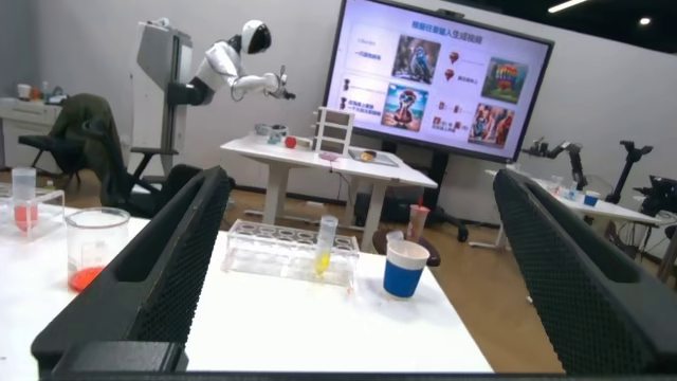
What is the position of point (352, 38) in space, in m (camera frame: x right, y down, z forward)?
(0.146, -1.349, 2.968)

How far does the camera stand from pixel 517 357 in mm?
1698

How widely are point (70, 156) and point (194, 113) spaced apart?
108.7 centimetres

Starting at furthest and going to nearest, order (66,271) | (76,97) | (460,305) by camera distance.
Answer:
(76,97) → (460,305) → (66,271)

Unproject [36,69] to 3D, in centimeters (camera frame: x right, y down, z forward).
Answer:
(-273.0, -113.9, 309.6)

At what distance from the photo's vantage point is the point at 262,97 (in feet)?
10.92

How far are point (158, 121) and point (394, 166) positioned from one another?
1.51 meters

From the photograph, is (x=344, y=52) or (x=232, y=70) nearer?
(x=232, y=70)

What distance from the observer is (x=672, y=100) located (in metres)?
3.38

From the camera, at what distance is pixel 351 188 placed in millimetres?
2938

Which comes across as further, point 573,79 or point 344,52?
point 573,79

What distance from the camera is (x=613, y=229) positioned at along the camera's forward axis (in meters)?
2.71

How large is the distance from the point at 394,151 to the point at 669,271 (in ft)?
8.15

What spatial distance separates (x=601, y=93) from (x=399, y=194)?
2.20 m

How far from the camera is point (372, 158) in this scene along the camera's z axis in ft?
7.39

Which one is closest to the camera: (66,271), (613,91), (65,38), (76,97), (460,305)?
(66,271)

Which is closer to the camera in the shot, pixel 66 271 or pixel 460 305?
pixel 66 271

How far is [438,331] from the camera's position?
0.56 metres

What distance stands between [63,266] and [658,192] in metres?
3.17

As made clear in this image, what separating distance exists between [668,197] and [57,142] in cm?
430.7

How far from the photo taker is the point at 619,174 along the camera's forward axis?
3552 mm

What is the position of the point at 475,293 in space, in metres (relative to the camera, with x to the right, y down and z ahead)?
(0.923, 0.657, 2.262)

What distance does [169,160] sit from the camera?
2.24 meters
